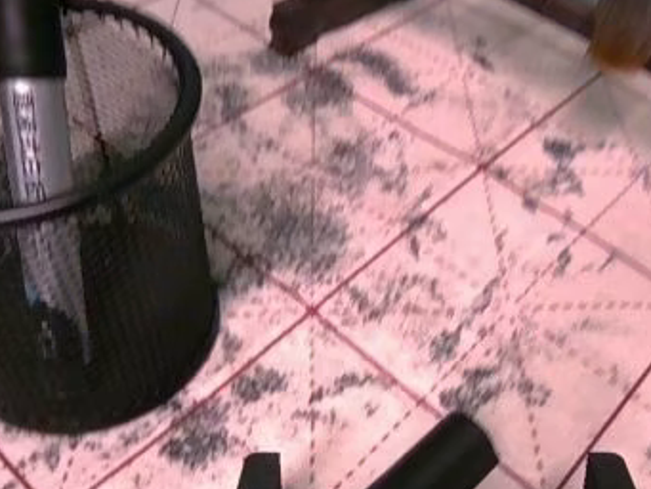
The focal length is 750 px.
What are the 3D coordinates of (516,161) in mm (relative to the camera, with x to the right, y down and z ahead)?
(82, -36, 317)

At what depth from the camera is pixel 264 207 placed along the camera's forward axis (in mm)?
298

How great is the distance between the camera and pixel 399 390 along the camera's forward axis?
245mm

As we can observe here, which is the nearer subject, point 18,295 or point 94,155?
point 18,295

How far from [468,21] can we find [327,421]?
24.0 cm

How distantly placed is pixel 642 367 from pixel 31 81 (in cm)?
20.9

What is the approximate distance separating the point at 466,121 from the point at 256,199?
10.3 centimetres

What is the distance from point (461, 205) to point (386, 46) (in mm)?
112

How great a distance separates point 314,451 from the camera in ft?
0.76

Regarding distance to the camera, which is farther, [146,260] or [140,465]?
[140,465]

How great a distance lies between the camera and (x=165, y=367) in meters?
0.23

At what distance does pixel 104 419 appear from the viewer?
0.23m

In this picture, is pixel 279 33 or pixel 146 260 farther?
pixel 279 33

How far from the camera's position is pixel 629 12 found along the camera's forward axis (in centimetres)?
24.7

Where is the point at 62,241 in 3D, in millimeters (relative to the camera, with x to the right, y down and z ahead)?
(-59, -1, 176)

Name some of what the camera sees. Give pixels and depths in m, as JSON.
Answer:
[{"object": "pen holder", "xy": [21, 260], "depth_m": 0.175}]

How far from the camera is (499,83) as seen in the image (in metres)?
0.35

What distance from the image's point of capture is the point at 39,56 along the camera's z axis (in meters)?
0.20
